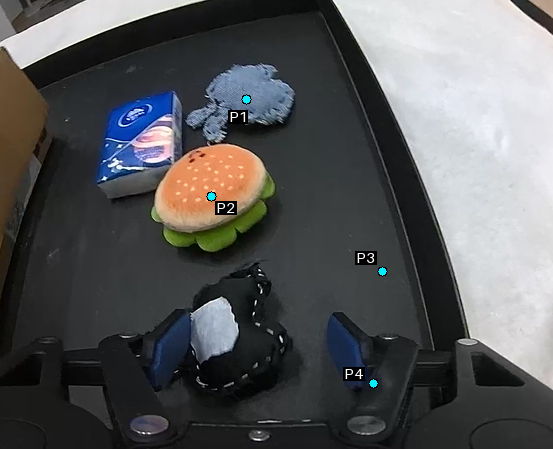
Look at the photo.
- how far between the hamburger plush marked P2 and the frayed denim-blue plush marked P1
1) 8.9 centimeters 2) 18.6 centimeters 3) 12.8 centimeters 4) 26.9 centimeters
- 1
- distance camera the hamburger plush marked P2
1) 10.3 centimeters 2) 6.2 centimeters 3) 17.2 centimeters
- 3
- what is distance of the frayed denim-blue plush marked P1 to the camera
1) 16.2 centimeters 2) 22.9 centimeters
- 2
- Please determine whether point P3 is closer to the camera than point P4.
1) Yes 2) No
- 2
